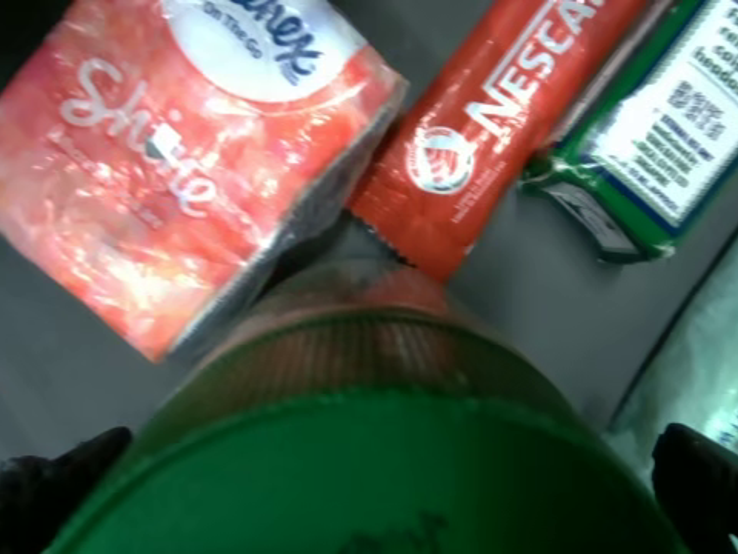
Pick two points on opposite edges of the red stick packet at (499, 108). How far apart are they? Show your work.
Physical size ≈ 2.7 cm
Opposite edges: (445, 69), (542, 140)
Size in the image = sqrt((542 - 445)^2 + (140 - 69)^2) = 120 px
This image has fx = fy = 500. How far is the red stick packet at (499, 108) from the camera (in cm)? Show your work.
Depth = focal length * physical size / size in the image = 500 * 2.7 / 120 = 11.2 cm
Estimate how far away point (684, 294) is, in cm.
13.0
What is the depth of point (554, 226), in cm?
12.4
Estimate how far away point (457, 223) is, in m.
0.114
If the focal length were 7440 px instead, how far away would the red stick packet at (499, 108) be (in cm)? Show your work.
Depth = focal length * physical size / size in the image = 7440 * 2.7 / 120 = 167.4 cm
